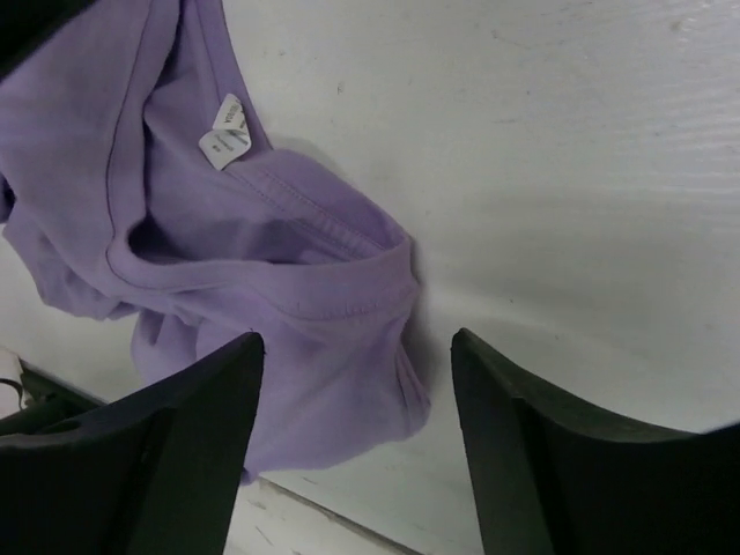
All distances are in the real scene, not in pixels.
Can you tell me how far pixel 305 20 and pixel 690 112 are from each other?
139 millimetres

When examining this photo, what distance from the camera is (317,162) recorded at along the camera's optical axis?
0.20 m

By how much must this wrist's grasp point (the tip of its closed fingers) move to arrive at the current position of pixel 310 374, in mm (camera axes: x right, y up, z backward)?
(-21, -20, -41)

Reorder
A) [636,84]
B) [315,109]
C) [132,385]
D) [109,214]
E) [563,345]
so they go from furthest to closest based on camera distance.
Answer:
[132,385]
[109,214]
[315,109]
[563,345]
[636,84]

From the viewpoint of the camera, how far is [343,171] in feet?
0.63

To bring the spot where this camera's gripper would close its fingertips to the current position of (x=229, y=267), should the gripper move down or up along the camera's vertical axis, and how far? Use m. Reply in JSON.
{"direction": "up", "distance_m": 0.025}

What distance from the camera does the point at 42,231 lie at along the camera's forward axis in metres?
0.25

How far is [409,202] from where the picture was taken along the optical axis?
0.589ft

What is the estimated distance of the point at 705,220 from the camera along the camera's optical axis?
0.418 feet

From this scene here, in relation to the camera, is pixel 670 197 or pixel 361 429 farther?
pixel 361 429

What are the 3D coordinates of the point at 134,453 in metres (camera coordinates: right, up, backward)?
(-0.037, -0.027, -0.071)

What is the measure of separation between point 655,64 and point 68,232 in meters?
0.25

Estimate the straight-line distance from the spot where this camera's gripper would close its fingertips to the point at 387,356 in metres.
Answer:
0.04

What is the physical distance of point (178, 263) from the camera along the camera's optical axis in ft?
0.67

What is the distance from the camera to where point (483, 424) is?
107 mm

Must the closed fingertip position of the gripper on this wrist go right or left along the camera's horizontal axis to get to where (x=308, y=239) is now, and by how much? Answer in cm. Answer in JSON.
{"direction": "left", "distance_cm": 2.2}

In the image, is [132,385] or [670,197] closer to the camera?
[670,197]

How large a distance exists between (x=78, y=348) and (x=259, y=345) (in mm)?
376

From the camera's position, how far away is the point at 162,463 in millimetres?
79

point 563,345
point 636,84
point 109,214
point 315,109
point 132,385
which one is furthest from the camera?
point 132,385

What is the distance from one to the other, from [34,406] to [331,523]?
0.37 meters

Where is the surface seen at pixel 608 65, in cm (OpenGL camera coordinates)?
(6.7, 6.2, -12.9)

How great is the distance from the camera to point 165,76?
217mm

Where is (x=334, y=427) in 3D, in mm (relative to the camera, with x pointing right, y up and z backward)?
(-16, -63, -197)

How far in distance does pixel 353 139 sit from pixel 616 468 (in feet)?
0.53

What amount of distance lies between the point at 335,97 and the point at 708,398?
0.552 feet

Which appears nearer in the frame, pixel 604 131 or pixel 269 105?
pixel 604 131
